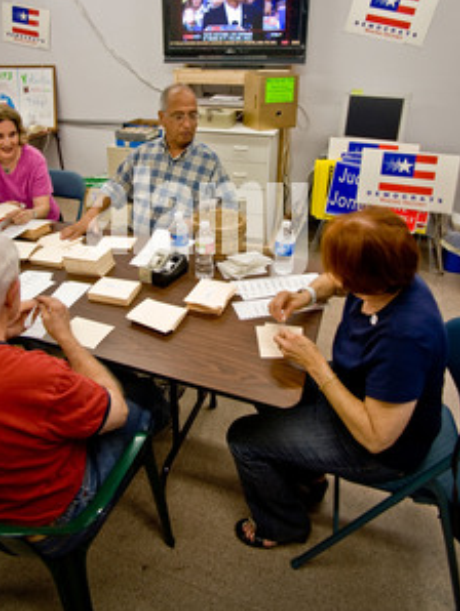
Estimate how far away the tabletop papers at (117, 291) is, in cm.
155.3
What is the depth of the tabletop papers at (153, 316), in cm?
143.1
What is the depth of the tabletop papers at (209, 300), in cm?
151.1
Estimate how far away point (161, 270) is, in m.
1.632
